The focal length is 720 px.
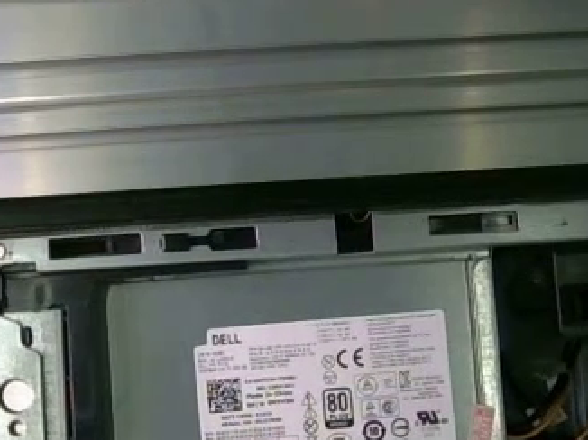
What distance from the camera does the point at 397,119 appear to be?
0.401 m

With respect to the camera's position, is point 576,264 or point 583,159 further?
point 583,159

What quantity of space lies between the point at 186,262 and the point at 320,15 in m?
0.238

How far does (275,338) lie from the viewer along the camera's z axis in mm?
214

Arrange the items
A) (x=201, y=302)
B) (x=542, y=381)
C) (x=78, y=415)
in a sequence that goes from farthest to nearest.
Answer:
(x=542, y=381)
(x=201, y=302)
(x=78, y=415)

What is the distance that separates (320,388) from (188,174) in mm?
194

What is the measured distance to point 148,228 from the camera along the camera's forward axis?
8.09 inches

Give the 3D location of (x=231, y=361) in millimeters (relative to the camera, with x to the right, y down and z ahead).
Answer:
(-19, 43, 212)

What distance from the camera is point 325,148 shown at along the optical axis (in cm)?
39.3

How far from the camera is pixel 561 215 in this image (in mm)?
222

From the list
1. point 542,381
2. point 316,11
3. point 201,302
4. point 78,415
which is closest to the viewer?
point 78,415

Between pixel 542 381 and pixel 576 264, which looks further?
pixel 542 381

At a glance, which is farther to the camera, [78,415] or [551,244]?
[551,244]

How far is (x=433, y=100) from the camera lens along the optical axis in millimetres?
405

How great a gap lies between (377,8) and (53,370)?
0.290m

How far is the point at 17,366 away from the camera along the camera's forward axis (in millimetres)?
190

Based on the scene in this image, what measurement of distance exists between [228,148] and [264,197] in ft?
0.591

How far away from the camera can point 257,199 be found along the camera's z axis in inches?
8.29

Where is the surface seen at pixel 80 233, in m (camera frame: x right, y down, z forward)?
(-0.062, 0.004, 0.203)

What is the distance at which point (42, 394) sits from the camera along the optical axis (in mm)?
189

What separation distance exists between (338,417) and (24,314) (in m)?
0.097

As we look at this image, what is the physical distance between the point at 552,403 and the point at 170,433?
18.3 cm

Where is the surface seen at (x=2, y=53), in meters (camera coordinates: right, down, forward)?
(-0.156, -0.089, 0.380)
